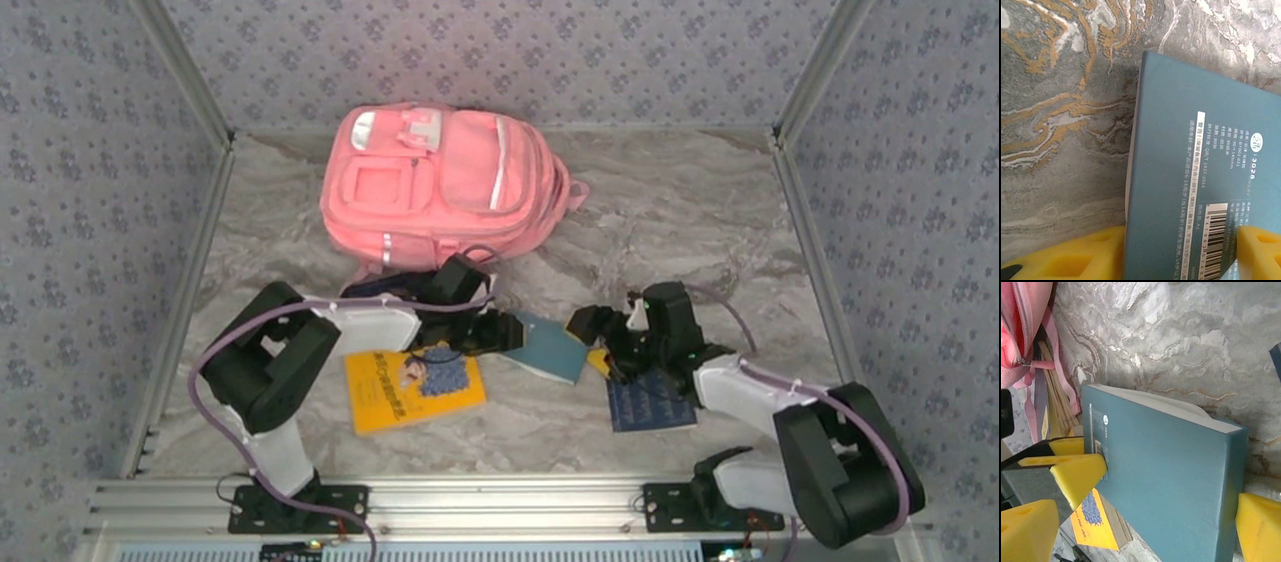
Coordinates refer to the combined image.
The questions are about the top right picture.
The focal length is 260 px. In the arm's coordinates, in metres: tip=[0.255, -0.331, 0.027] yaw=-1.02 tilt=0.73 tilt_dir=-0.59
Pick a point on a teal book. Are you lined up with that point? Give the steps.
Teal book: at (1243, 175)
Where the gripper would land, going straight down: (1183, 240)
Gap right in the picture: about 0.019 m
Gap up in the picture: about 0.023 m
Picture right, in the arm's axes = (cos(yaw), sin(yaw)) = (cos(-1.02), sin(-1.02)) = (0.523, -0.852)
Picture up, in the arm's axes = (-sin(yaw), cos(yaw)) = (0.852, 0.523)
Move = gap right * picture right + gap up * picture up = 0.019 * (0.523, -0.852) + 0.023 * (0.852, 0.523) = (0.030, -0.004) m
New position = tip + move = (0.255, -0.331) + (0.030, -0.004) = (0.285, -0.335) m
Distance to move = sqrt(0.030^2 + (-0.004)^2) = 0.030 m
Lined up (within 0.02 m)? 0.030 >= 0.02, so no
